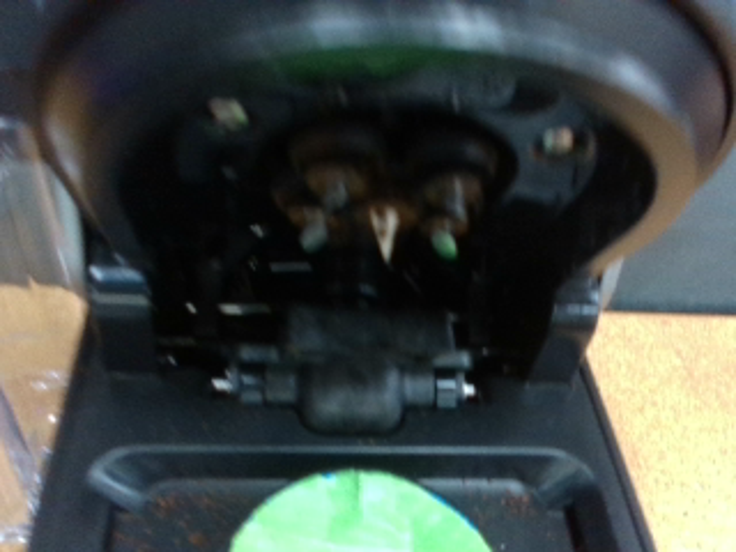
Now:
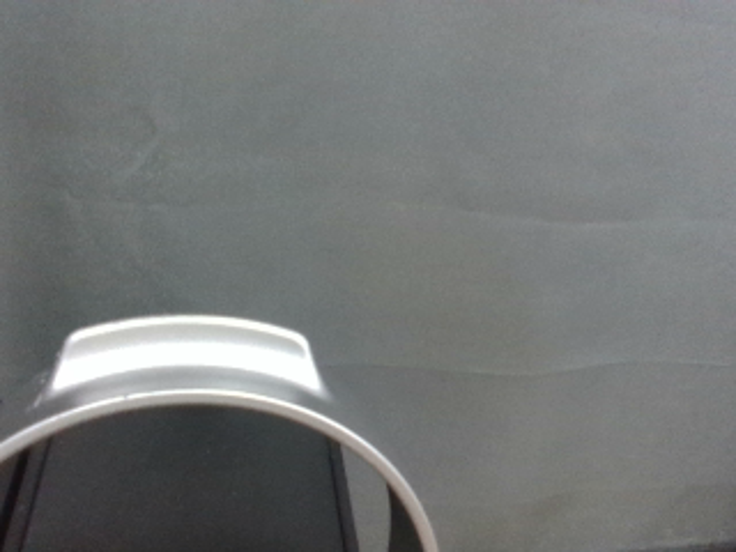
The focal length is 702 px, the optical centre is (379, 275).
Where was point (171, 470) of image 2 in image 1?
out of view
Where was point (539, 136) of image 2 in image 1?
out of view
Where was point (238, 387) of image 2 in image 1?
moved
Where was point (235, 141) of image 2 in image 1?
out of view
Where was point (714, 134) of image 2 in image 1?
out of view
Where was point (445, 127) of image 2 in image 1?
out of view
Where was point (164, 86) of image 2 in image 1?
out of view
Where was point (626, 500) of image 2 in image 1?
out of view
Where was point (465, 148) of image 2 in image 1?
out of view
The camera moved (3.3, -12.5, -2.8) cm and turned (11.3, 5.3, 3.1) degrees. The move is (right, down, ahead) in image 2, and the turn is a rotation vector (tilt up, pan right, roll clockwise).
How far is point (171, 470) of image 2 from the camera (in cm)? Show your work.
In image 1: out of view, so can't triangulate
Estimated depth ≈ 27.1 cm
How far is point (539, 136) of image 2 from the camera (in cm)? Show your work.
In image 1: out of view, so can't triangulate
Estimated depth ≈ 46.4 cm
